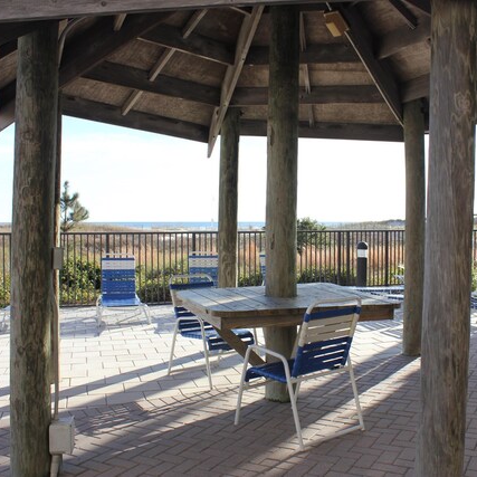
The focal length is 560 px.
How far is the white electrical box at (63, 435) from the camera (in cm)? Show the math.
Edge pixels: (62, 416), (62, 454)
True size ≈ 21.1 cm
Apparent size = 454 - 416 = 38 px
Depth = focal length * true size / apparent size = 560 * 21.1 / 38 = 310.9 cm
